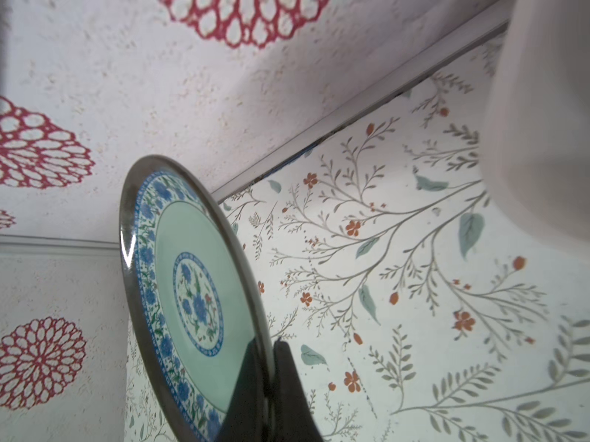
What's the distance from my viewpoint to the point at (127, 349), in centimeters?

58.3 centimeters

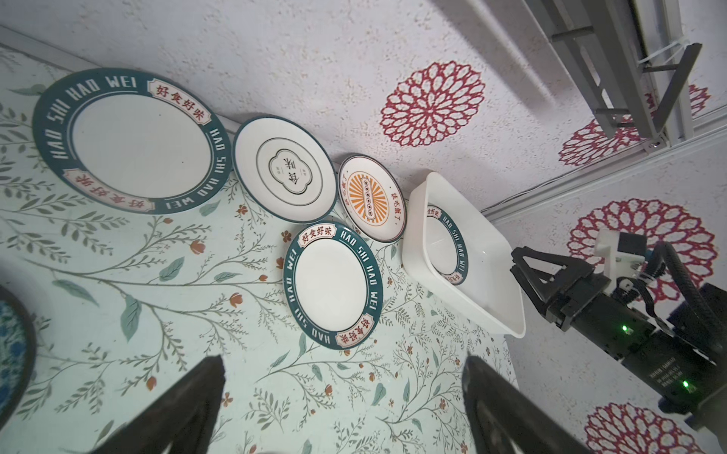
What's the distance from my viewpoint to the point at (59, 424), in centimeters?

20.0 centimeters

